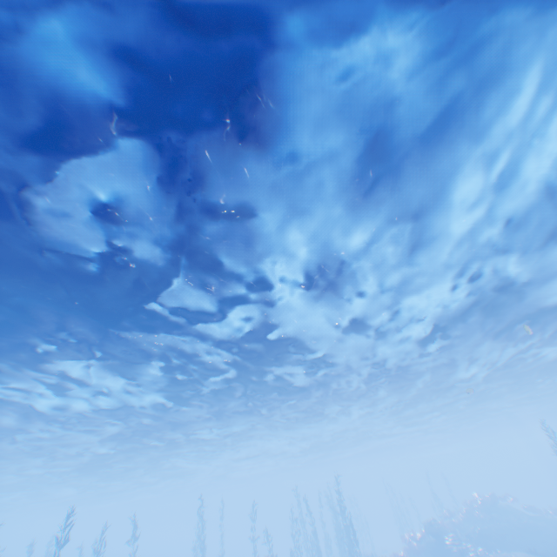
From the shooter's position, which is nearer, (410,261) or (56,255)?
(56,255)

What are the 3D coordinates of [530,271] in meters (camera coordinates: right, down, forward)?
(12.08, -0.31, 13.35)

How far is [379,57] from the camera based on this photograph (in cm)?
607

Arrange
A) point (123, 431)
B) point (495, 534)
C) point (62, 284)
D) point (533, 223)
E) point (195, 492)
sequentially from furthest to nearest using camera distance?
point (195, 492) → point (495, 534) → point (123, 431) → point (533, 223) → point (62, 284)

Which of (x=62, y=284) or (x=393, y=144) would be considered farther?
(x=62, y=284)

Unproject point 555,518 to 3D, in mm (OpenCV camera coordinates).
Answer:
(29595, 25599, 29734)

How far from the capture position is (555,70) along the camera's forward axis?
6750 mm

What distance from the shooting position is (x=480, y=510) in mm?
29328

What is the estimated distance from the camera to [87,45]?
5.29 metres

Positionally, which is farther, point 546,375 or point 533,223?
point 546,375

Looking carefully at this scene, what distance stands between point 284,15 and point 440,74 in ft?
12.6

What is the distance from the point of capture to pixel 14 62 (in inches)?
209

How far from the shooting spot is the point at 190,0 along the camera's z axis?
198 inches

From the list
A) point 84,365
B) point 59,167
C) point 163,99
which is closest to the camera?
point 163,99

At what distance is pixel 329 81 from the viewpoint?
6.27 m

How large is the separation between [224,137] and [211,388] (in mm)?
16384

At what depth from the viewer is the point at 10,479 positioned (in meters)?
29.8

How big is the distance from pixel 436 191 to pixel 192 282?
9.03m

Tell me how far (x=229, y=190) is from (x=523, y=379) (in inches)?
1389

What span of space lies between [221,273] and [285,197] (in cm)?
387

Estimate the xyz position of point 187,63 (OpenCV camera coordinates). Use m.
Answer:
(-1.86, -4.40, 5.68)

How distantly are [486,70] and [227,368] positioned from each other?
54.2ft

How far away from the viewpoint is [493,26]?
19.5ft
